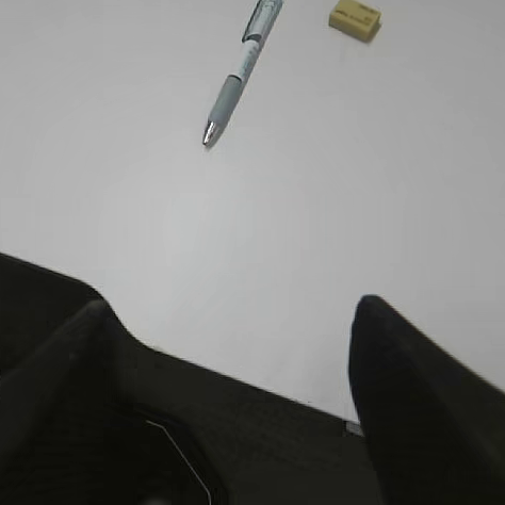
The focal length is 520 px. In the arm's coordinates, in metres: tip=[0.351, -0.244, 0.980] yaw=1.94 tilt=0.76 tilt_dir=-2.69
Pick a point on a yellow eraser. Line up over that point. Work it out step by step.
Yellow eraser: at (352, 17)
Going straight down, the gripper lands at: (257, 381)
Error right in the image ≈ 0.072 m
Error up in the image ≈ 0.248 m
Image right, in the arm's axes = (cos(yaw), sin(yaw)) = (cos(1.94), sin(1.94)) = (-0.361, 0.933)
Image up, in the arm's axes = (-sin(yaw), cos(yaw)) = (-0.933, -0.361)
Move = error right × image right + error up × image up = 0.072 × (-0.361, 0.933) + 0.248 × (-0.933, -0.361) = (-0.257, -0.022) m
Target = tip + move = (0.351, -0.244) + (-0.257, -0.022) = (0.094, -0.266) m
Distance to move = √((-0.257)² + (-0.022)²) = 0.258 m
Lined up already (within 0.02 m)? 0.258 ≥ 0.02, so no
